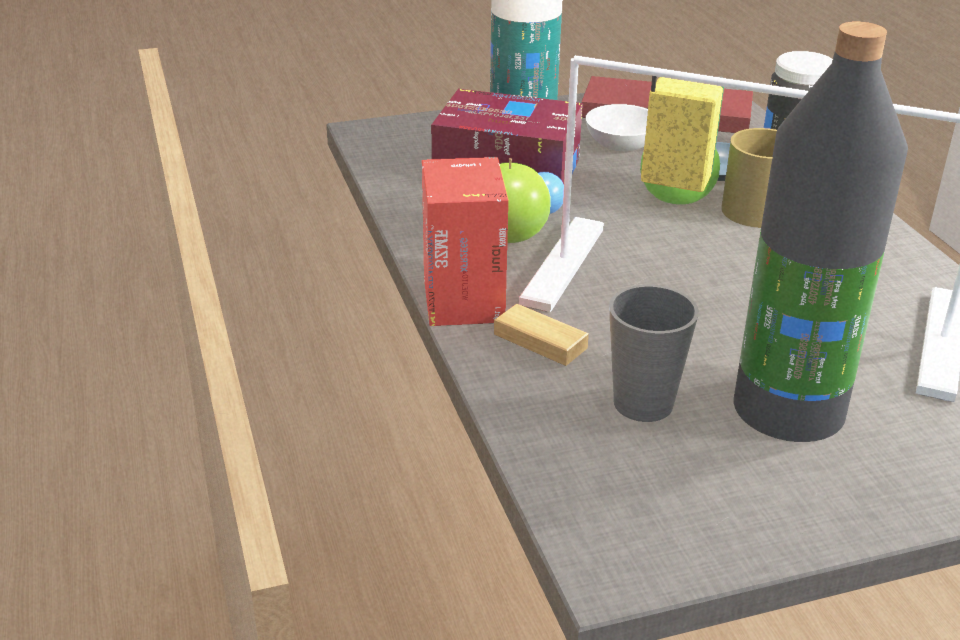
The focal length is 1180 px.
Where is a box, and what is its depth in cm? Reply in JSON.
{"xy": [506, 130], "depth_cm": 121.3}
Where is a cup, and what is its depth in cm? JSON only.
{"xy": [649, 352], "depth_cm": 88.1}
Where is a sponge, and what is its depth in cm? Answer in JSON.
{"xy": [681, 134], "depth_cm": 100.3}
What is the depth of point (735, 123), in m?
1.367
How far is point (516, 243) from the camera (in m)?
1.157
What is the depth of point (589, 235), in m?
1.147
